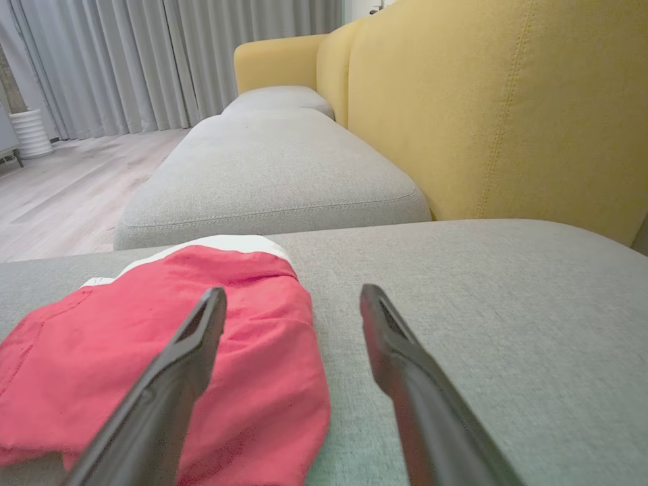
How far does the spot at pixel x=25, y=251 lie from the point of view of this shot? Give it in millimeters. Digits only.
1129
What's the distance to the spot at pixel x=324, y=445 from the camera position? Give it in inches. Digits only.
6.0
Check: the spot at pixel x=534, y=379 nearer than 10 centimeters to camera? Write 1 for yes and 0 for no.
0
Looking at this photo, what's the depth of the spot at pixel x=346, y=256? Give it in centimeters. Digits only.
32.0
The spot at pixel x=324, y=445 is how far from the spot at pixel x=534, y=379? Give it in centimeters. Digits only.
12.5
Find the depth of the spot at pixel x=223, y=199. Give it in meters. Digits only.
0.548
